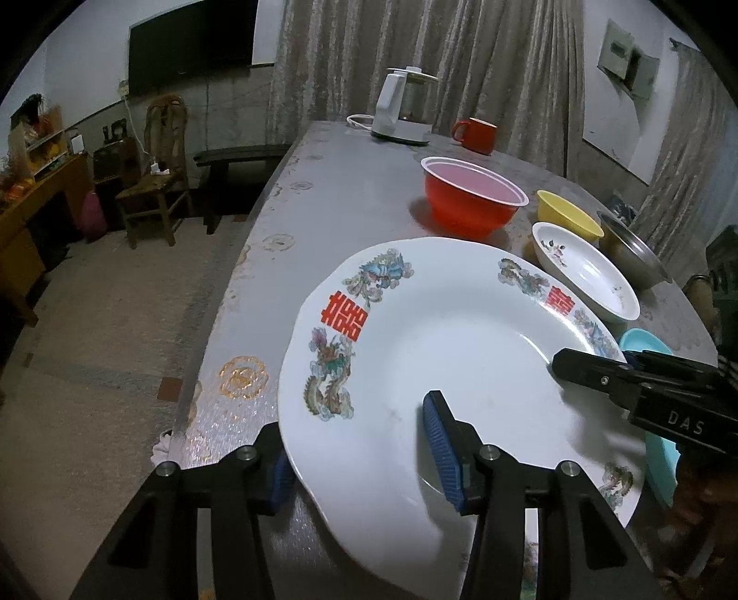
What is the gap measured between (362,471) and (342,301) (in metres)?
0.07

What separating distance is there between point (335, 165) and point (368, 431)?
0.36m

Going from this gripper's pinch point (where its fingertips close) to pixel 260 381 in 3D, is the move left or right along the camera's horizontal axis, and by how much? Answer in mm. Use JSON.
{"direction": "left", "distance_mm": 53}

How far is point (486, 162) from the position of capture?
1.735ft

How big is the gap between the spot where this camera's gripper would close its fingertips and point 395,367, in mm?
19

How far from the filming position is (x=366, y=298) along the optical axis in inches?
5.42

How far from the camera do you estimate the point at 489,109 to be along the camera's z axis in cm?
133.9

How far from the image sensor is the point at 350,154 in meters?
0.39

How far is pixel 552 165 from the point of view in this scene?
1373mm

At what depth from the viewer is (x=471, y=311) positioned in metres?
0.16

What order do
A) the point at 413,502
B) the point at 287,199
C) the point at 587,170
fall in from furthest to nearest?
the point at 587,170
the point at 287,199
the point at 413,502

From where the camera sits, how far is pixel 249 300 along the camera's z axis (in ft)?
0.55

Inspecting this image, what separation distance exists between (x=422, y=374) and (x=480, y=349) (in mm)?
41

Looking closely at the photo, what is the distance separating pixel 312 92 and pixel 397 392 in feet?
6.07

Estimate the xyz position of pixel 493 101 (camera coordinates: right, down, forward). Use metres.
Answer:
(0.827, -1.439, 1.289)

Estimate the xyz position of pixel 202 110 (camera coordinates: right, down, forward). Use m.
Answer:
(-1.101, -1.427, 1.258)

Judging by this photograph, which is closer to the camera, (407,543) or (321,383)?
(407,543)

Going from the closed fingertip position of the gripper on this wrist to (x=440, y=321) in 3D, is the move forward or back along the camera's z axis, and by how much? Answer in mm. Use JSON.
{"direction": "forward", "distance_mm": 26}

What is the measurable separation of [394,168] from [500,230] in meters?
0.19

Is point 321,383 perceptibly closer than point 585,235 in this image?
Yes

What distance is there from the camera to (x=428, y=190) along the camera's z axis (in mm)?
248

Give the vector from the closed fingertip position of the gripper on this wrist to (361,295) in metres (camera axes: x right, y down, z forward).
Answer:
(-0.002, -0.048, 0.006)

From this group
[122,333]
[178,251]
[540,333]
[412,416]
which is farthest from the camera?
[178,251]

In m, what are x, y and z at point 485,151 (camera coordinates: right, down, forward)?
(0.305, -0.439, 0.584)

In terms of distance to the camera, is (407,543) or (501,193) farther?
(501,193)

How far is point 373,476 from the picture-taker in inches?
3.46

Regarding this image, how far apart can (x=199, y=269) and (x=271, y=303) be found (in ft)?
4.89
